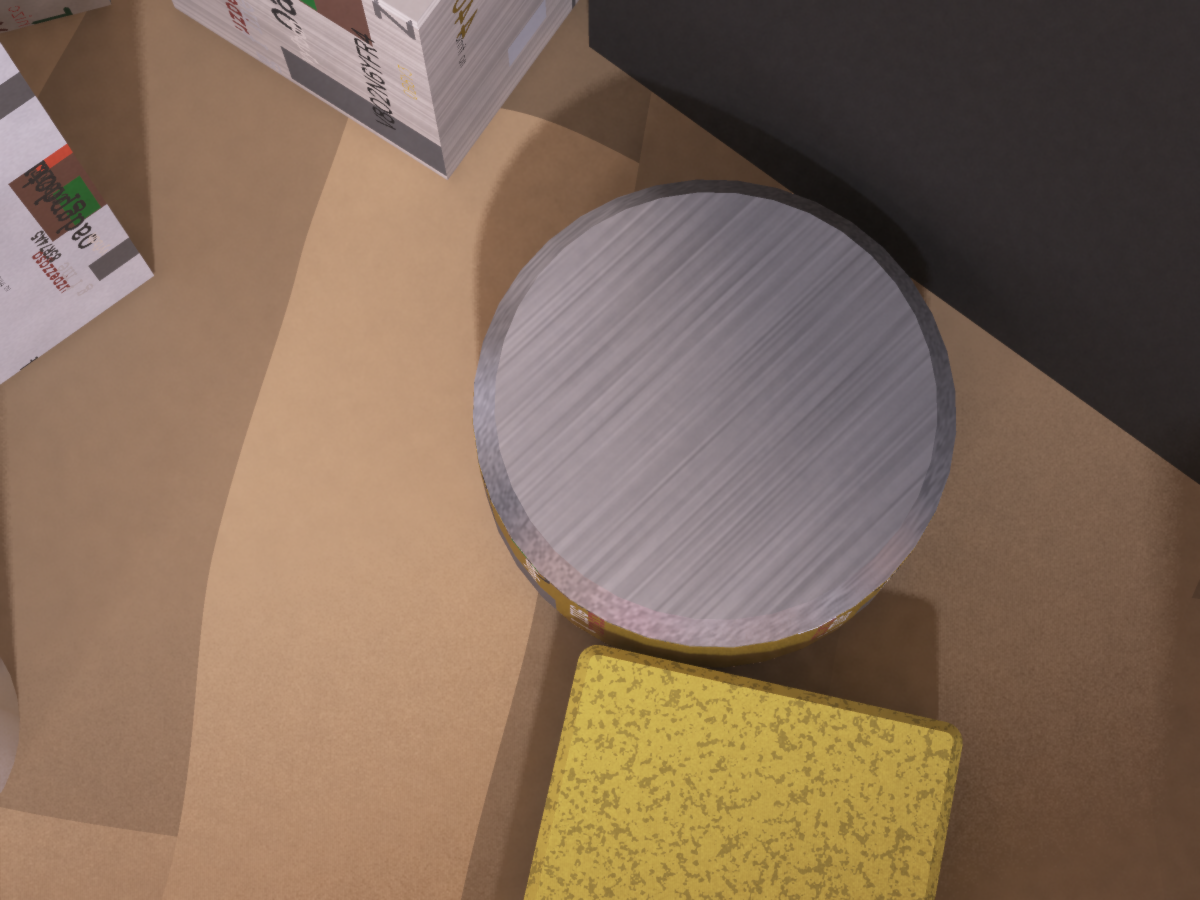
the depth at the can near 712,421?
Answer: 348 millimetres
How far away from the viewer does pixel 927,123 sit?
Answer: 331 millimetres
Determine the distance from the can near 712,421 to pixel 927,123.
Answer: 62 millimetres
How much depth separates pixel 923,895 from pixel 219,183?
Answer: 58 millimetres
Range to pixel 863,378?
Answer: 350 millimetres
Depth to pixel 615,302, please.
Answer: 354 millimetres
